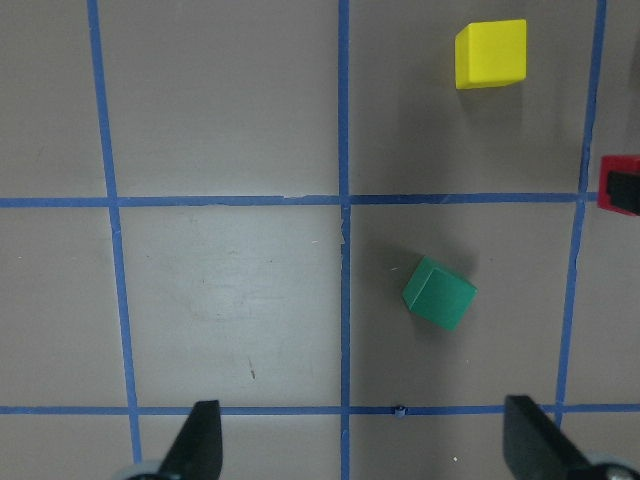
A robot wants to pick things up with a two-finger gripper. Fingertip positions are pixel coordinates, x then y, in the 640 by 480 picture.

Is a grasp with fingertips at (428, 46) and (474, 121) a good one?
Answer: No

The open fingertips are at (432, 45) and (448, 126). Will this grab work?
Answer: No

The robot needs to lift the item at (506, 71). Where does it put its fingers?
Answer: [[484, 103], [487, 12]]

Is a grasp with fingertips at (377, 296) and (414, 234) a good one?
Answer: No

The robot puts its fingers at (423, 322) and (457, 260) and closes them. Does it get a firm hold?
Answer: Yes

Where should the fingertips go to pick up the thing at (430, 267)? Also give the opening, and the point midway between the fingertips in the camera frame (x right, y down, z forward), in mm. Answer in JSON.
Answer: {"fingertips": [[415, 319], [456, 260]], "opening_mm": 74, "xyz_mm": [115, 49, 470]}

